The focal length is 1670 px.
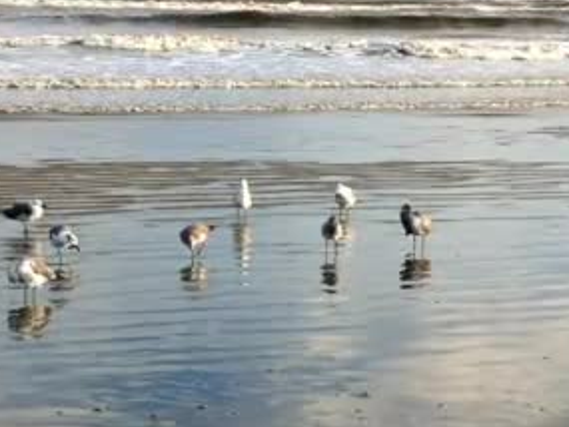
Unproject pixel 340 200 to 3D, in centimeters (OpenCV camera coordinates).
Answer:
(45, -11, 1362)

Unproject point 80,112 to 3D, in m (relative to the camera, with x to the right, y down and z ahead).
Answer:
(-2.61, -1.29, 21.36)

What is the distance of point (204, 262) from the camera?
11.2 m

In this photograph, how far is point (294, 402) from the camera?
7.29m

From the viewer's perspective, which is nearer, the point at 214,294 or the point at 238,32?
the point at 214,294

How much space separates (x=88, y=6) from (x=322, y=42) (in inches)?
759

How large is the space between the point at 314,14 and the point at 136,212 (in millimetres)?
43048

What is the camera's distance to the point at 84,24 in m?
46.4

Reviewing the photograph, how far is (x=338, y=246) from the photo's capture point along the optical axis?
11928 mm

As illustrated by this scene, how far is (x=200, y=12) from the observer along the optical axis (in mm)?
53906

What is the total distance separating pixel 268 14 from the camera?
177 ft

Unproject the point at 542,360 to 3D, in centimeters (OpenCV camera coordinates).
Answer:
(125, 71, 825)

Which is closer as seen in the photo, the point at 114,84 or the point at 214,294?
the point at 214,294

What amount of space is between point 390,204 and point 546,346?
232 inches

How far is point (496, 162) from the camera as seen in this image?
17.4 meters

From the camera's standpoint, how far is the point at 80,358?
814 cm

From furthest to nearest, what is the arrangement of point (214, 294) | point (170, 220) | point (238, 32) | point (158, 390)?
point (238, 32), point (170, 220), point (214, 294), point (158, 390)

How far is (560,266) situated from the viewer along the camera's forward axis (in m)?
11.1

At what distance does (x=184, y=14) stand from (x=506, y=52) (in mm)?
17780

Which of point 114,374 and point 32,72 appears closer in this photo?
point 114,374

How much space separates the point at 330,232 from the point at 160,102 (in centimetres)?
1155

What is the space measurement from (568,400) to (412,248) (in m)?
4.58

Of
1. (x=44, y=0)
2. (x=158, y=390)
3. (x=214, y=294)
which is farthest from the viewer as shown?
(x=44, y=0)
